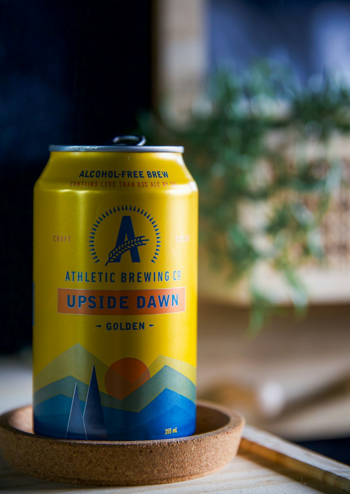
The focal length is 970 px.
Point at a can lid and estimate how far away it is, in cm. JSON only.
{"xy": [121, 146], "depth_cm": 38.7}
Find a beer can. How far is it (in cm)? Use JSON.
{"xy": [114, 293], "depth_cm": 37.9}
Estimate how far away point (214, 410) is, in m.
0.433
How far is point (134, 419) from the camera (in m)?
0.382
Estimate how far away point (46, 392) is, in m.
0.392
